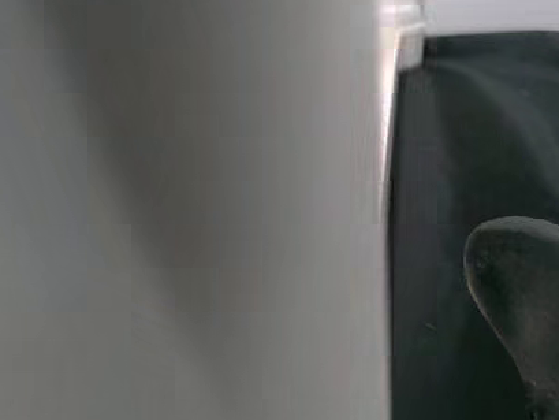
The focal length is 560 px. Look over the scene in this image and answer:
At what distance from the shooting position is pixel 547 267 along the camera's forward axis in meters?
0.082

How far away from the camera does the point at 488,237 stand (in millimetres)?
95

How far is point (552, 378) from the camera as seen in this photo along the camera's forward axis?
0.251 ft

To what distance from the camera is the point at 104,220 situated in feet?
0.446

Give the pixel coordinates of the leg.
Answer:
(168, 218)

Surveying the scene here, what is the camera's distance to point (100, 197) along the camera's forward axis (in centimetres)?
13.9
